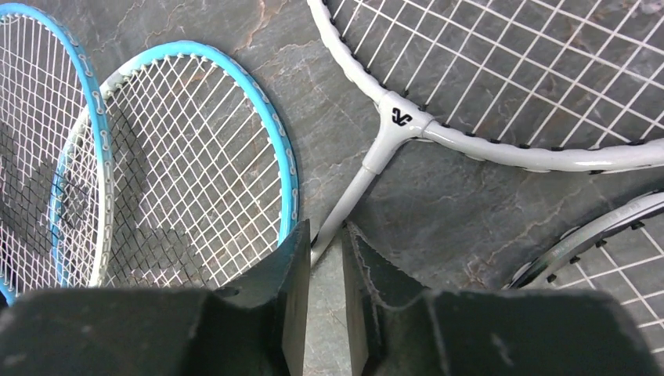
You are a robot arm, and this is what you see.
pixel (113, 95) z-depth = 220 millimetres
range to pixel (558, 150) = 114 millimetres
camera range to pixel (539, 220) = 118 millimetres
